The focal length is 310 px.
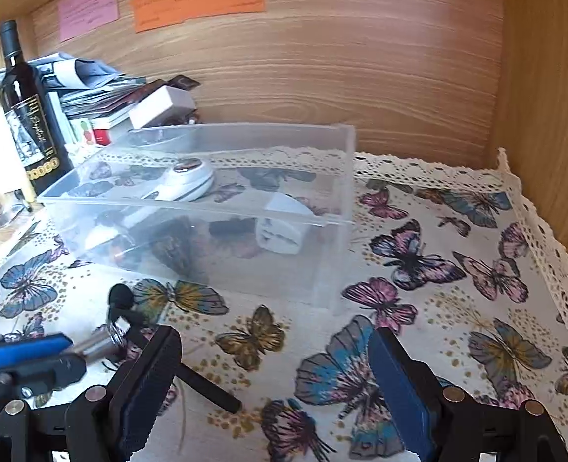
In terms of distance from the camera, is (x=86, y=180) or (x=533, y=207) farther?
(x=86, y=180)

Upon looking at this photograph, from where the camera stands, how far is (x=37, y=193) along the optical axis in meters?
0.334

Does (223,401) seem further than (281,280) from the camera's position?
No

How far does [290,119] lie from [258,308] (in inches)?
11.85

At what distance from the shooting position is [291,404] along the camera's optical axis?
145 millimetres

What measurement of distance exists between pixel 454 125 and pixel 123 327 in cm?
43.5

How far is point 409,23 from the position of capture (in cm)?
29.4

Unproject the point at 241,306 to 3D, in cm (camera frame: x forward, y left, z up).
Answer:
(20.2, 2.9, -5.1)

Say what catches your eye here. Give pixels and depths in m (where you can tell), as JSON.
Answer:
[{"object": "wine bottle", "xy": [26, 111]}, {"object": "white plug adapter", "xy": [281, 230], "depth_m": 0.165}, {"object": "cylinder", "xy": [96, 346], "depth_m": 0.138}]

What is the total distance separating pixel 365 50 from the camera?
0.333m

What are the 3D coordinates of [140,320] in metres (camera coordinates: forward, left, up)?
(0.190, 0.100, -0.061)

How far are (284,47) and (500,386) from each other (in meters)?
0.420

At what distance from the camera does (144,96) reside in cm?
35.5

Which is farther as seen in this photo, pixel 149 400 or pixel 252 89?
pixel 252 89

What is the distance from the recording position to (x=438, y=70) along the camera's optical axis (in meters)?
0.320

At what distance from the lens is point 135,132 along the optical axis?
31.8cm

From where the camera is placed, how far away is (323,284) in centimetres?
18.6

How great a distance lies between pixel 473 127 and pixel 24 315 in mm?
558
